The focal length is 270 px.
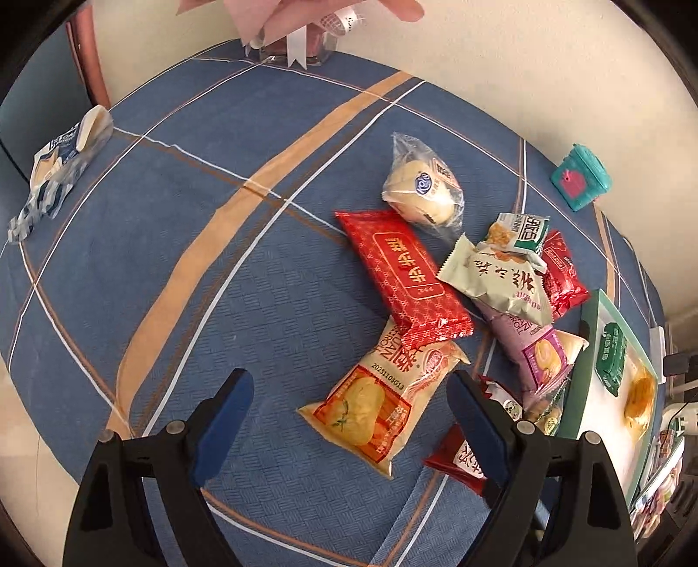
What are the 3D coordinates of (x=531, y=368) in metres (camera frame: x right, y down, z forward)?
(0.132, 0.050, 0.156)

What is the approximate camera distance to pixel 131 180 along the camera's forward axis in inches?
7.23

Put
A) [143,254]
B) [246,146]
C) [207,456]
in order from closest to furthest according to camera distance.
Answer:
[207,456], [143,254], [246,146]

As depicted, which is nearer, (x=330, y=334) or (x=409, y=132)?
(x=330, y=334)

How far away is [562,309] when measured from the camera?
0.637 ft

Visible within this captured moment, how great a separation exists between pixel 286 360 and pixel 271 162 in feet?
0.56

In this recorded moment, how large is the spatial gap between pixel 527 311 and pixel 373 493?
0.16m

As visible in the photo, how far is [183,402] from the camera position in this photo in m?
0.14

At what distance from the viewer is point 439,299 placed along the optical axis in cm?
16.1

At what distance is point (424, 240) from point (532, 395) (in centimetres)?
14.9

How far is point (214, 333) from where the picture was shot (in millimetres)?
159

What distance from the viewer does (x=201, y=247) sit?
0.18 meters

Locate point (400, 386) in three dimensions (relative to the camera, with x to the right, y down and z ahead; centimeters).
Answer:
(2.9, 4.7, 13.8)

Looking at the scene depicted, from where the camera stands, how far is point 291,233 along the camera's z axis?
0.19 meters

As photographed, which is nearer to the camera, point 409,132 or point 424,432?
point 424,432

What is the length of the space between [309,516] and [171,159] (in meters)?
0.33

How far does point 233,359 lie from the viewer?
0.16 metres
